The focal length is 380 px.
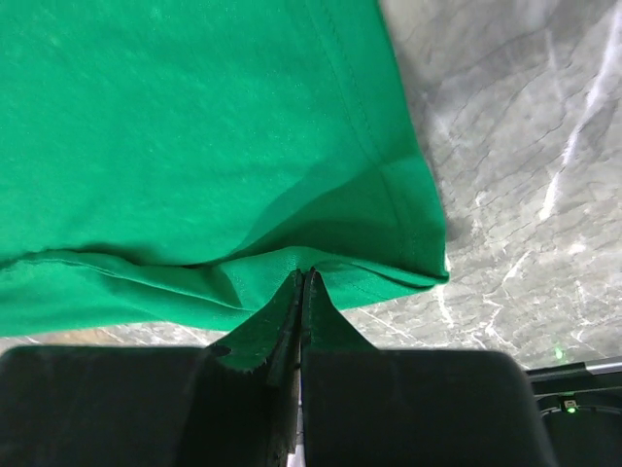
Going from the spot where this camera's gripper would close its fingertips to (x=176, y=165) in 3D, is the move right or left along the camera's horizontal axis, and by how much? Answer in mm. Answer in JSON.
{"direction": "left", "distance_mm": 61}

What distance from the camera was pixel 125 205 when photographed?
0.674ft

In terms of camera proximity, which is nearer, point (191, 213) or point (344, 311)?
point (191, 213)

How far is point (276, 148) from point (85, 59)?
79mm

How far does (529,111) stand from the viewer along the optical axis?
0.413 feet

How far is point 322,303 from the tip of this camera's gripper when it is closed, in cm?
4.2

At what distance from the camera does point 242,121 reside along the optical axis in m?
0.15

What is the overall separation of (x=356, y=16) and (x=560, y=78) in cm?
6.5

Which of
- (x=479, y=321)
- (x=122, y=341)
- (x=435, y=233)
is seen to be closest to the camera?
(x=435, y=233)

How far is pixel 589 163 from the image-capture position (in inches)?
5.37

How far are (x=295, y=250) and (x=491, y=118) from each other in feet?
0.34

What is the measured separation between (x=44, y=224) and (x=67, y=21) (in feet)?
0.47

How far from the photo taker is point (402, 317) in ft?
0.80

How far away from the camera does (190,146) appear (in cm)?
16.6

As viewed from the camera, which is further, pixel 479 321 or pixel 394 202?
pixel 479 321

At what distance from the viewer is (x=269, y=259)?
0.20 m

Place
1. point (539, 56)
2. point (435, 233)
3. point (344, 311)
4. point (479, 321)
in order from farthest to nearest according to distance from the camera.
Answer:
point (344, 311) → point (479, 321) → point (435, 233) → point (539, 56)

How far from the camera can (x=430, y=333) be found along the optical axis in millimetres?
252

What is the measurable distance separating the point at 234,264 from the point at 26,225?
0.446 ft

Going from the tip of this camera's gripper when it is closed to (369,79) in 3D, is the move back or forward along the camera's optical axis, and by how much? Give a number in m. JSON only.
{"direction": "back", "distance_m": 0.022}

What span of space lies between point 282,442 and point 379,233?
12.1 centimetres

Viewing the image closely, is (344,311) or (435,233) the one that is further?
(344,311)

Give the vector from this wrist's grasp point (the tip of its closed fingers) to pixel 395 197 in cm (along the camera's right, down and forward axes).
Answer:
(3.8, -3.3, 1.4)

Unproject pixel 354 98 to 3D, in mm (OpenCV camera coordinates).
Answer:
(12, -47, 134)

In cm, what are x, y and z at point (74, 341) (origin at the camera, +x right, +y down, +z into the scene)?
(-24.1, 10.8, 37.2)

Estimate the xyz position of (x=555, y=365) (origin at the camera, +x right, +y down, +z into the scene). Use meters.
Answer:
(0.160, 0.090, 0.255)

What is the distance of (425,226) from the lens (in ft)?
0.56
